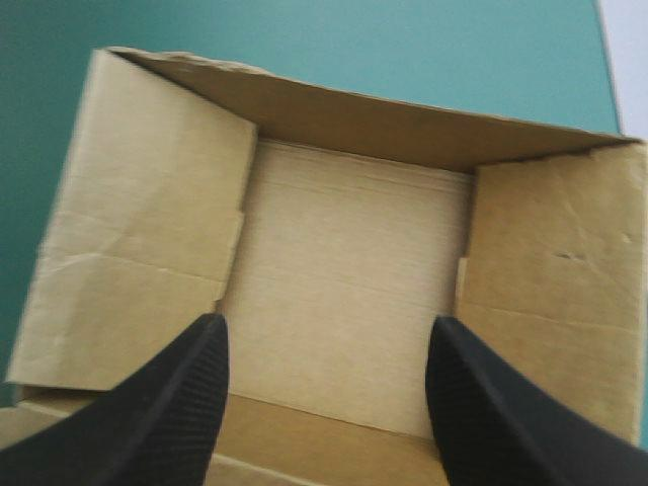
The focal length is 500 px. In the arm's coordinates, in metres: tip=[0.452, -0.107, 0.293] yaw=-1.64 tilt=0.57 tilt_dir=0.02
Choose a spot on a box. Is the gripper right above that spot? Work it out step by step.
Box: at (331, 218)
Spot straight below the gripper: (342, 334)
Gap right in the picture ≈ -0.009 m
Gap up in the picture ≈ 0.081 m
Picture right, in the arm's axes = (cos(yaw), sin(yaw)) = (cos(-1.64), sin(-1.64)) = (-0.069, -0.998)
Picture up, in the arm's axes = (-sin(yaw), cos(yaw)) = (0.998, -0.069)
Move = gap right · picture right + gap up · picture up = -0.009 · (-0.069, -0.998) + 0.081 · (0.998, -0.069) = (0.081, 0.003) m
Target = tip + move = (0.452, -0.107) + (0.081, 0.003) = (0.533, -0.104) m
Distance to move = √(0.081² + 0.003²) = 0.081 m
Lined up (within 0.02 m)? 0.081 ≥ 0.02, so no
